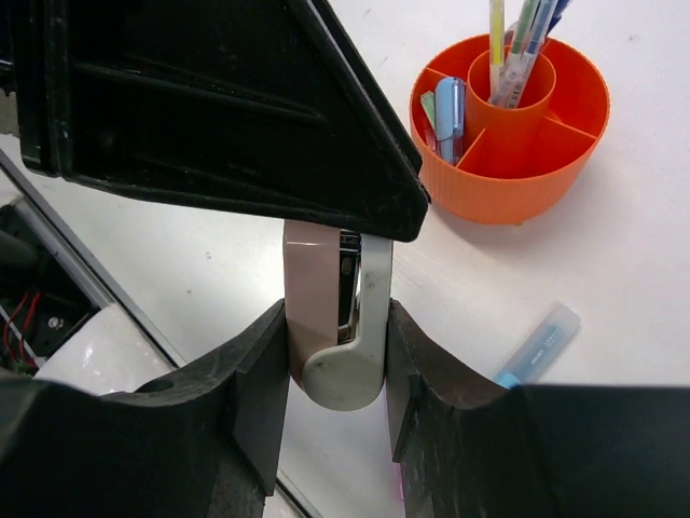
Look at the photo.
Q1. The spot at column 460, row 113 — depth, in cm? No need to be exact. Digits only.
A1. 33

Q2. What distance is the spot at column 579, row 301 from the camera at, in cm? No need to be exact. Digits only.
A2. 35

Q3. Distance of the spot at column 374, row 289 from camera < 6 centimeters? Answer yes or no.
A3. no

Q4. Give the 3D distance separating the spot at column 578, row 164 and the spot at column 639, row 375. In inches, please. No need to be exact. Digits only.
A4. 7

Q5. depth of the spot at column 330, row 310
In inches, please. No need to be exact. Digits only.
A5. 5

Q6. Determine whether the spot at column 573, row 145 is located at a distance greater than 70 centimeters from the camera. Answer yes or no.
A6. no

